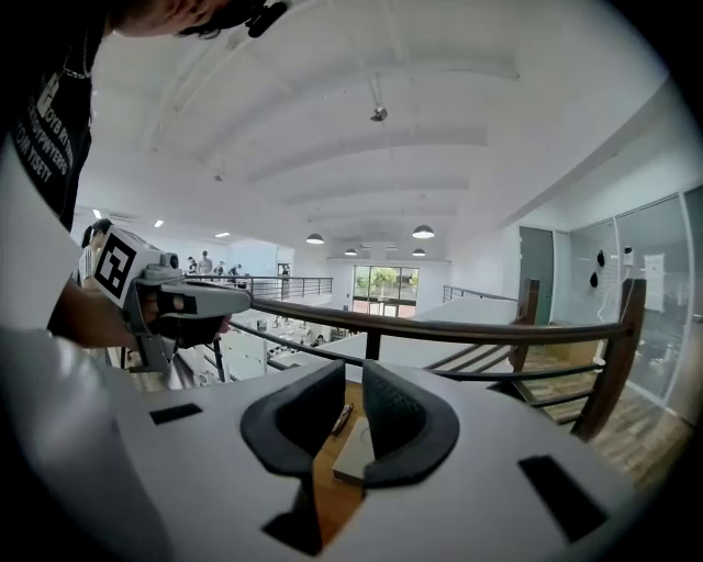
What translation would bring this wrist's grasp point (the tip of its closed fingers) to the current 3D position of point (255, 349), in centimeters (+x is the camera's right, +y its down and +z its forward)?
(-51.0, 31.6, 65.4)

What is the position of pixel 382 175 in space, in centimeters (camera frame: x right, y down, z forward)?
(74.9, -268.4, 380.0)

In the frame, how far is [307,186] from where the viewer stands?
445.0 centimetres

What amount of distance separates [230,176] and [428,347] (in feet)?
20.040

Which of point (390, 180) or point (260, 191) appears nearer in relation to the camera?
point (390, 180)

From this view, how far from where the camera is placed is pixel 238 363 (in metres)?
0.813

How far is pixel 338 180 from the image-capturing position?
416.6cm

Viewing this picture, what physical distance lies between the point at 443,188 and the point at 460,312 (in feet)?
11.913

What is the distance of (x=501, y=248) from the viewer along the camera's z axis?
251.6cm

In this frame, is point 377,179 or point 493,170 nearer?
point 493,170

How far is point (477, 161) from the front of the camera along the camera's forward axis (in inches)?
103.05

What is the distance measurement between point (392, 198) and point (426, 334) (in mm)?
5136

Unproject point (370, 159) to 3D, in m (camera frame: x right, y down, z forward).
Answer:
(0.386, -2.701, 3.239)

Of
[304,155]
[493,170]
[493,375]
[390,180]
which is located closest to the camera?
[493,375]

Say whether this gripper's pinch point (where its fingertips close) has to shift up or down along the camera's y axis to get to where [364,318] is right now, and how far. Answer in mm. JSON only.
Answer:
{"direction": "down", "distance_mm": 117}

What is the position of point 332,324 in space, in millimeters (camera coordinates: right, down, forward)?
(-99, 210, 756)

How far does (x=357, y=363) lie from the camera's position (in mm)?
728

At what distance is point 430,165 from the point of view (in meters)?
3.139

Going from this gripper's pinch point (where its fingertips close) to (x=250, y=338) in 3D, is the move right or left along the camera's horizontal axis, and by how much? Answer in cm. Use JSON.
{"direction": "left", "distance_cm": 53.7}

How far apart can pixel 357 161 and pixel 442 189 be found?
7.733ft

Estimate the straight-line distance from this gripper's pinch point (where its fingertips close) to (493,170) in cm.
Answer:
392.7

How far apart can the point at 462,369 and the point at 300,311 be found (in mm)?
2220

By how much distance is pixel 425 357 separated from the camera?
194.8cm

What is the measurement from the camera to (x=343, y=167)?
3.583 meters

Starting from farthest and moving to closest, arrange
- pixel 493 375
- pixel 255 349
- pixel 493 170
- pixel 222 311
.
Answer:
pixel 493 170, pixel 255 349, pixel 493 375, pixel 222 311

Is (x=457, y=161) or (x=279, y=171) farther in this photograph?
(x=279, y=171)

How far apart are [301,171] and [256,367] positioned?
451.0cm
